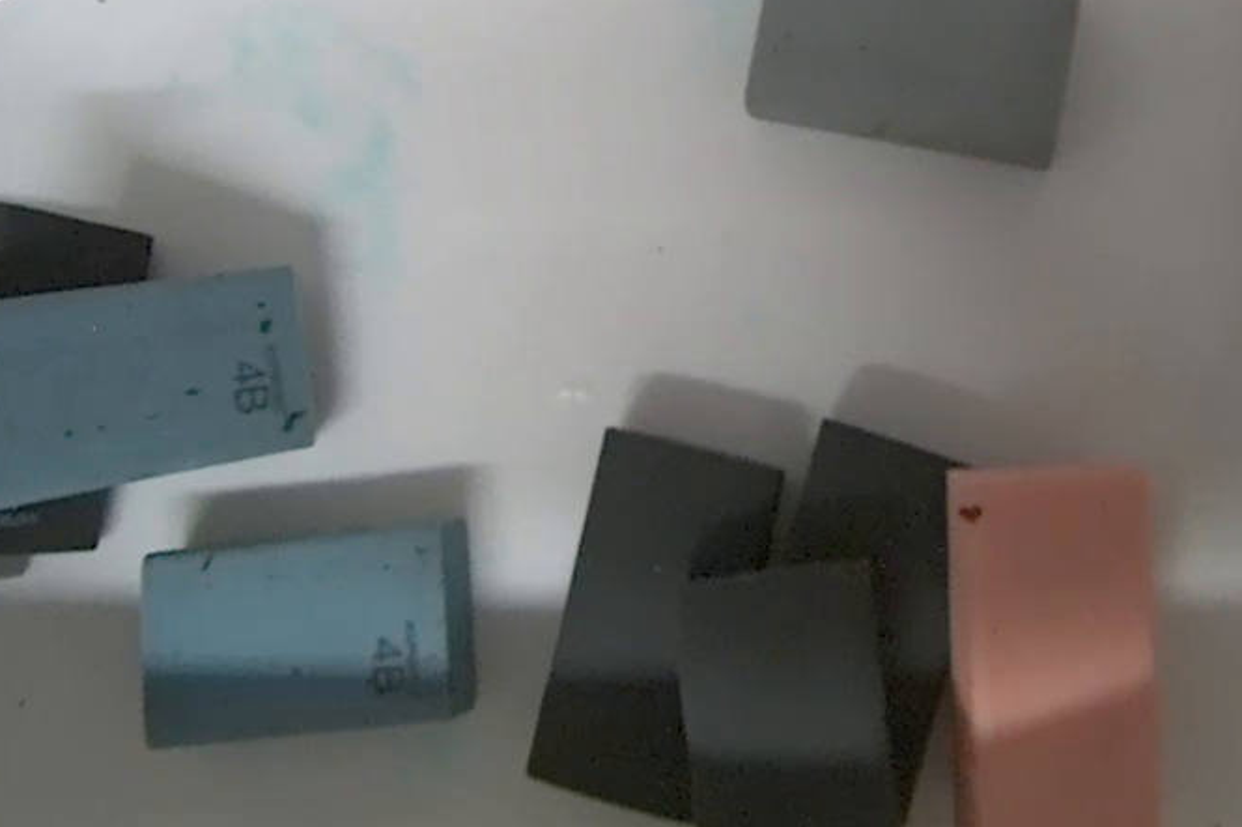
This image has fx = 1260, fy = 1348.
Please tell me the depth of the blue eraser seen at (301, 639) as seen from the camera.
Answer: About 17 cm
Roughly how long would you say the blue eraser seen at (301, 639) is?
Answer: About 5 cm
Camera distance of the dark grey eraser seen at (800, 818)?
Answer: About 16 cm
